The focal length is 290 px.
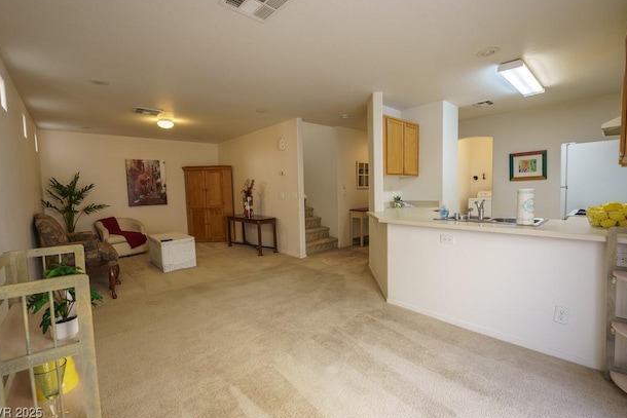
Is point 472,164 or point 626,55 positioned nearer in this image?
point 626,55

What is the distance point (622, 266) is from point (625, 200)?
277 cm

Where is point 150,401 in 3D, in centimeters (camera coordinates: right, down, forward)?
(-99, 117, 175)

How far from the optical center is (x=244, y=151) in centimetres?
644

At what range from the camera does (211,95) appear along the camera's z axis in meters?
3.53

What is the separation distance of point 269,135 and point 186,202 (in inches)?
118

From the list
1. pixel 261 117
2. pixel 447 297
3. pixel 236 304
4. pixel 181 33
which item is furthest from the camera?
pixel 261 117

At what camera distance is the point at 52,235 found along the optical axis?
3.39m

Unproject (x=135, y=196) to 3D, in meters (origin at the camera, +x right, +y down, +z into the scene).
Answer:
(-3.95, -0.28, 6.32)

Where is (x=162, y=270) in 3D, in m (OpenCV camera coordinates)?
(-2.34, 0.96, 4.46)

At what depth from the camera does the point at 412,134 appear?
4.19 meters

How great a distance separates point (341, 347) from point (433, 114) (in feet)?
11.4

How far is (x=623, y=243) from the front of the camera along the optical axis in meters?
1.80

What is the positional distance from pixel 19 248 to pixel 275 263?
307 cm

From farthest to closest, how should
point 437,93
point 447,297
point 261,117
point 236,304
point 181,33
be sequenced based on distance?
1. point 261,117
2. point 437,93
3. point 236,304
4. point 447,297
5. point 181,33

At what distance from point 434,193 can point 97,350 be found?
4262mm

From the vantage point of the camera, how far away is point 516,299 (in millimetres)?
2255

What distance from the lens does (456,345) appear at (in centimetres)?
226

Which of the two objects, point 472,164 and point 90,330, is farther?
point 472,164

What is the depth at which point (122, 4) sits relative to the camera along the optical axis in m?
1.76

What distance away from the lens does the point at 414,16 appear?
6.48ft

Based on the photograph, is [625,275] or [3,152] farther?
[3,152]

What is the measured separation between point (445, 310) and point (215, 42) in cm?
306
